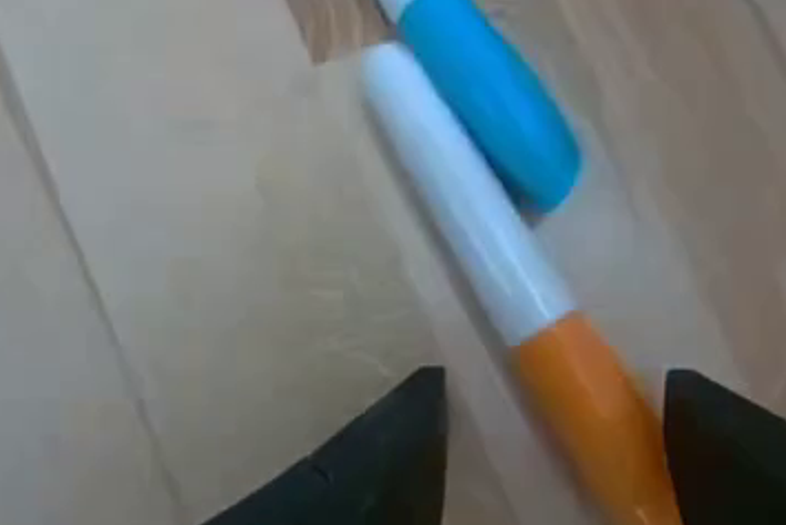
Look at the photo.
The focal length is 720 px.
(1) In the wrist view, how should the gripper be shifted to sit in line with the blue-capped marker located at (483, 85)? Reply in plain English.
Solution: The offset is 1.1 centimetres to the left and 4.4 centimetres up.
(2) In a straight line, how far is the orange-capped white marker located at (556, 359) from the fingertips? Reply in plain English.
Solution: Roughly 0.7 centimetres.
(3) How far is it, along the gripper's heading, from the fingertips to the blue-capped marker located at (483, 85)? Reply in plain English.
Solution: Looks like 1.5 centimetres.
